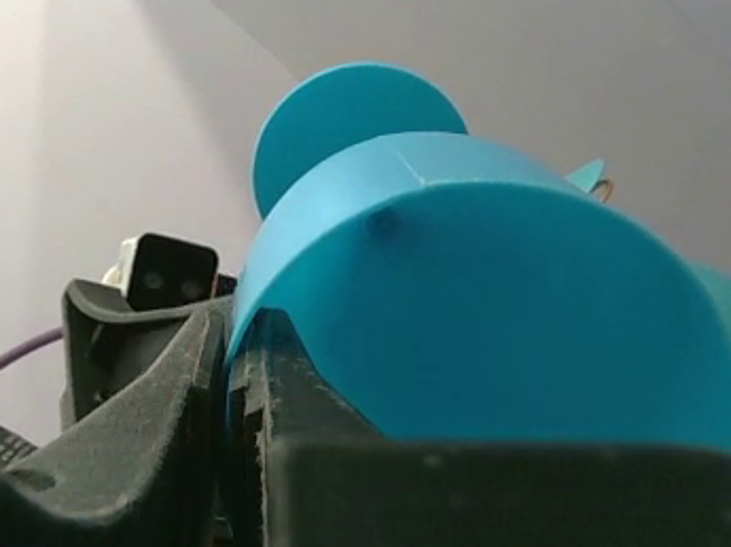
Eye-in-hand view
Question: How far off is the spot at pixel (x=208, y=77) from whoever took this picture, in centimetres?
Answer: 98.6

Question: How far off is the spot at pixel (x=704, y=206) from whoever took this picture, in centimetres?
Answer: 85.2

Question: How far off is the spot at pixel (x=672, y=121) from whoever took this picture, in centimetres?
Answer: 79.8

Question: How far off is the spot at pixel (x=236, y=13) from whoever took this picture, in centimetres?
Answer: 100.0

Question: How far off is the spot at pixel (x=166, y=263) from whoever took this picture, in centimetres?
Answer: 35.8

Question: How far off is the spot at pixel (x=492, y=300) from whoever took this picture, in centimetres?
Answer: 18.5

